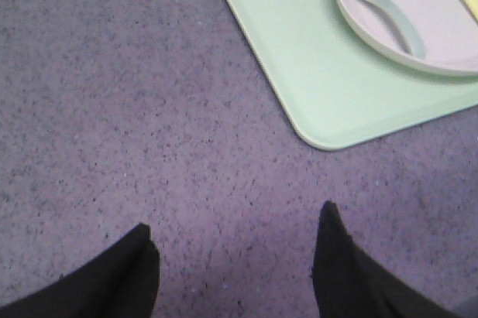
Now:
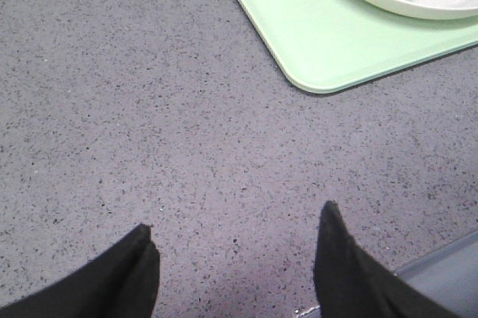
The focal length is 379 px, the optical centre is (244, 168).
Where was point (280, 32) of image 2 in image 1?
[291, 80]
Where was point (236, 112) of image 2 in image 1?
[244, 165]
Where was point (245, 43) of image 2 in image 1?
[255, 90]
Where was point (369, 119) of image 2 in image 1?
[375, 177]
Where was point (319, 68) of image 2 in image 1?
[328, 120]
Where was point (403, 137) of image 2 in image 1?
[408, 198]
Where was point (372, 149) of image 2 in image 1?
[377, 210]
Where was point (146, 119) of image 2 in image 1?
[154, 170]
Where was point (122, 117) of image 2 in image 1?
[131, 167]
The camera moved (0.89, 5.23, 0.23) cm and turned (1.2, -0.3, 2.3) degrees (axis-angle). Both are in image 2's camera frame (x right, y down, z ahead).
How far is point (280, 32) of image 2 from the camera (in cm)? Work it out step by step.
Match in image 1: (291, 80)
Lens distortion: small
With the camera's turn undone = (291, 80) rotated by (-1.2, 0.3, -2.3) degrees = (289, 86)
Shift in y = 86 - 32 = 54 px
Pixels from centre = 86 - 168 = -82 px
Depth = (focal length * move down - pixels from centre * move ahead) / shift = (379 * 5.23 - (-82) * 0.23) / 54 = (1982.17 - (-18.86)) / 54 = 2001.03 / 54 = 37.1 cm
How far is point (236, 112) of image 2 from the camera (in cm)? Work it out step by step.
Match in image 1: (244, 165)
Lens distortion: small
With the camera's turn undone = (244, 165) rotated by (-1.2, 0.3, -2.3) degrees = (246, 173)
Shift in y = 173 - 112 = 61 px
Pixels from centre = 173 - 168 = 5 px
Depth = (focal length * move down - pixels from centre * move ahead) / shift = (379 * 5.23 - 5 * 0.23) / 61 = (1982.17 - 1.15) / 61 = 1981.02 / 61 = 32.5 cm
